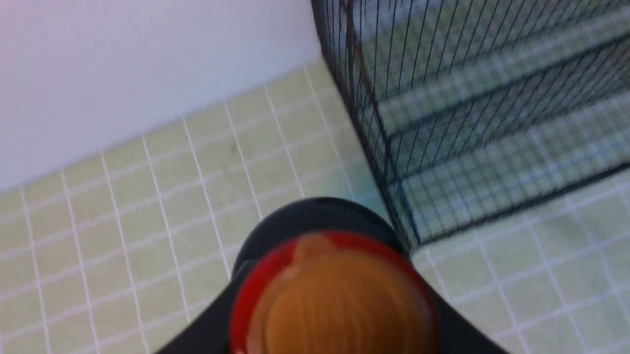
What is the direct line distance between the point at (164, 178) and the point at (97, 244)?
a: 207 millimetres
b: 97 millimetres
b: 97 millimetres

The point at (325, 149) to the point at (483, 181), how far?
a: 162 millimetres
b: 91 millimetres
a: 162 millimetres

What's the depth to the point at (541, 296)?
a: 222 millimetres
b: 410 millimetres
b: 410 millimetres

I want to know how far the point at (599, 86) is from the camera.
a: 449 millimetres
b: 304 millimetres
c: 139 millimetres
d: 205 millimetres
a: 449 millimetres

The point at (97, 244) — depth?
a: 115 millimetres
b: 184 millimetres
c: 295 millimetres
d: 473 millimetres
d: 473 millimetres

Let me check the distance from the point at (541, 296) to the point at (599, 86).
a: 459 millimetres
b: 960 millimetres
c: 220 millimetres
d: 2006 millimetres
c: 220 millimetres

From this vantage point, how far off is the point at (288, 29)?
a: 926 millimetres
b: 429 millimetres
b: 429 millimetres

